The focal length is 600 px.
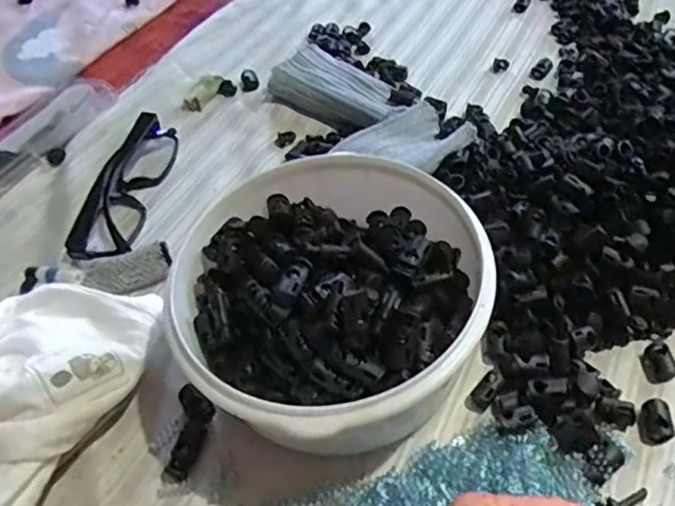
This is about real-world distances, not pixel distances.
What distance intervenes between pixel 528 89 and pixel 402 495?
13.52 inches

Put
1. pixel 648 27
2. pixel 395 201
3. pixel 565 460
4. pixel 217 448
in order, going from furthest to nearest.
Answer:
pixel 648 27 → pixel 395 201 → pixel 217 448 → pixel 565 460

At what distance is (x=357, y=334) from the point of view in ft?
0.923

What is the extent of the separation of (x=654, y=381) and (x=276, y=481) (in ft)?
0.690

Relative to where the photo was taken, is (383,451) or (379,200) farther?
(379,200)

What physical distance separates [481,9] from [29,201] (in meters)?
0.445

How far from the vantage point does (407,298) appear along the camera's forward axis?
30.4 cm

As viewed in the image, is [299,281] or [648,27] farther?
[648,27]

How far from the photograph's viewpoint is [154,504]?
32.4 cm

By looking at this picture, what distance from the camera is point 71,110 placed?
20.63 inches

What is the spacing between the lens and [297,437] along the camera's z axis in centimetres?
26.5

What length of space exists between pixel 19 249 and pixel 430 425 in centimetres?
31.3

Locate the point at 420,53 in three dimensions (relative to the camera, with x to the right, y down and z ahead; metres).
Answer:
(0.079, -0.189, 0.552)

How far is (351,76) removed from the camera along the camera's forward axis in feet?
1.634

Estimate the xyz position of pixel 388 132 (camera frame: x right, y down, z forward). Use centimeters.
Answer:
(3.8, -8.9, 43.4)

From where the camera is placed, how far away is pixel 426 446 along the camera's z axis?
31.5cm

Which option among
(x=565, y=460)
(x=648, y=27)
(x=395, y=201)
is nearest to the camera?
(x=565, y=460)

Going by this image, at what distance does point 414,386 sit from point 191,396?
0.468ft

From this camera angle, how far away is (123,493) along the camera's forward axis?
332 mm

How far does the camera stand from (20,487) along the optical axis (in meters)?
0.302

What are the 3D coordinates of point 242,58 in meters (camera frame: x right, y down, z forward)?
(-0.091, -0.191, 0.589)

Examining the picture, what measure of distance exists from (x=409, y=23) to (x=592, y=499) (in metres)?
0.463

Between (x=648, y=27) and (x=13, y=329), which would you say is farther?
(x=648, y=27)
